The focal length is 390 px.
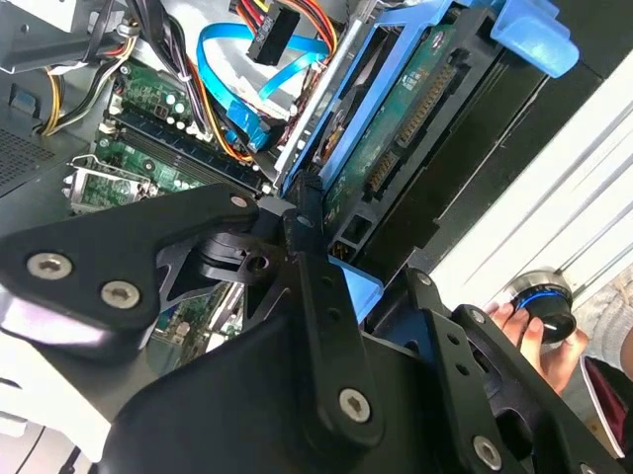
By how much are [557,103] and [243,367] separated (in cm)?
18.0

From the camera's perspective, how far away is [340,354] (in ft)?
0.233

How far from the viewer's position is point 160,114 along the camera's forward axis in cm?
33.5

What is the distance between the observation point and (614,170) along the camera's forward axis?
36.9cm

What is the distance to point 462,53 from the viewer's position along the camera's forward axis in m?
0.099

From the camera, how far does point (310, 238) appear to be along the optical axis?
113 millimetres

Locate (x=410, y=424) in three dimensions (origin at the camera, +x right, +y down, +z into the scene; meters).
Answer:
(0.018, 0.035, 0.073)

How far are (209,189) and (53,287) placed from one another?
5.4 cm

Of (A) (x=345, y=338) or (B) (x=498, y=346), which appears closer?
(A) (x=345, y=338)

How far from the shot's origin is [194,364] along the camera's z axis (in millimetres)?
65

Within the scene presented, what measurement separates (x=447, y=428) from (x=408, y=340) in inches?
1.31

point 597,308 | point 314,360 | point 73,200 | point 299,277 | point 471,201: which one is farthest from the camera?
point 597,308

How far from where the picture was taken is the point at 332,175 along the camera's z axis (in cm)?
14.6

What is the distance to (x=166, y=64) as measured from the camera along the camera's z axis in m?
0.269

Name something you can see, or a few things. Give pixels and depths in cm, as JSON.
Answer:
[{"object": "disk", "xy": [410, 108], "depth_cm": 10.9}]

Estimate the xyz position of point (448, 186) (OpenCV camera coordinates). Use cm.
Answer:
(3.8, -1.4, 11.2)

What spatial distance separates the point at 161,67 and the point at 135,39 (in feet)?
0.101

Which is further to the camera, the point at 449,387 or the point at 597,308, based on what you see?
the point at 597,308
